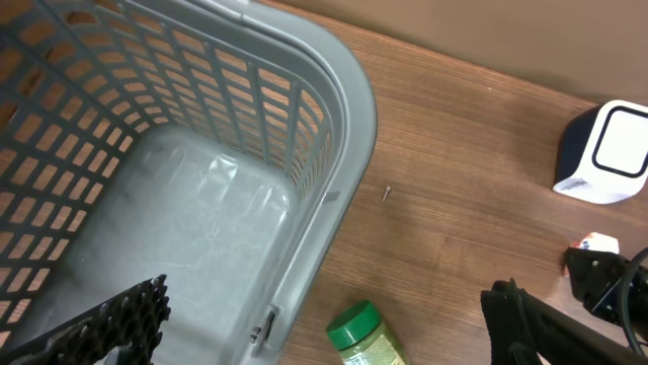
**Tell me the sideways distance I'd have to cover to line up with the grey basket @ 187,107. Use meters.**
left 0.154

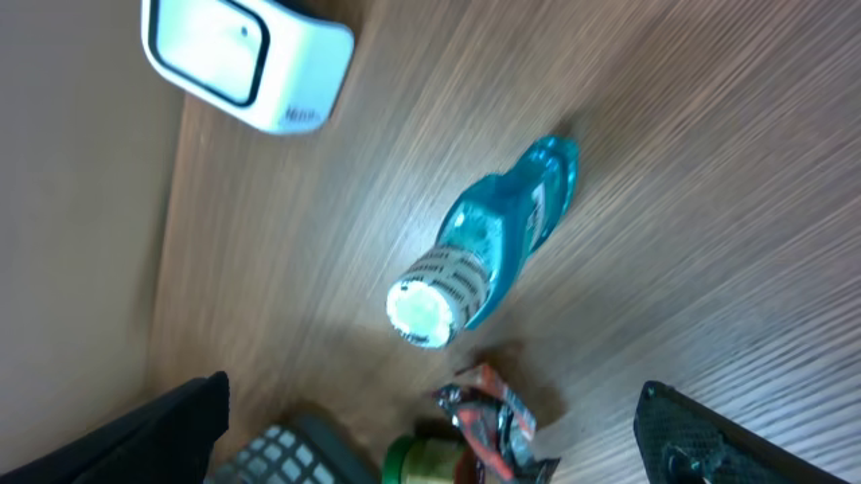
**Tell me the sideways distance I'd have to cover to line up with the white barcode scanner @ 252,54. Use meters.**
left 0.120

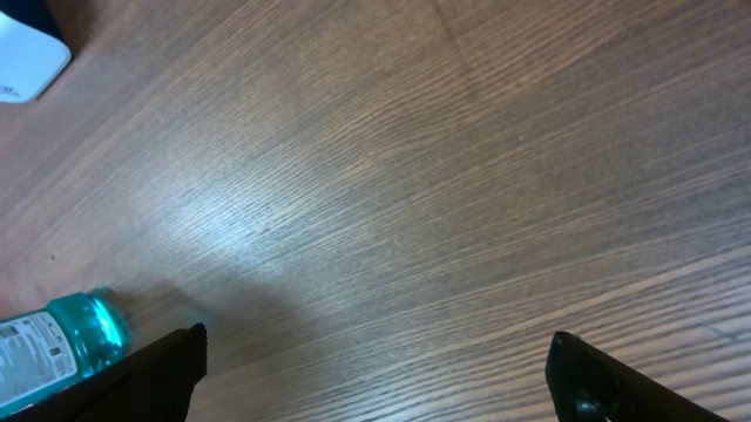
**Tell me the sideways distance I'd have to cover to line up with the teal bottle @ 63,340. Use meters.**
left 0.241

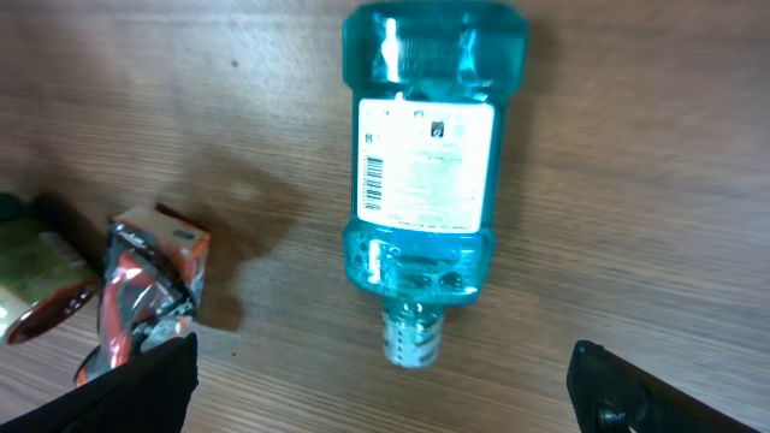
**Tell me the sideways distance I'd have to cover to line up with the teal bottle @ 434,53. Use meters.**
right 0.020

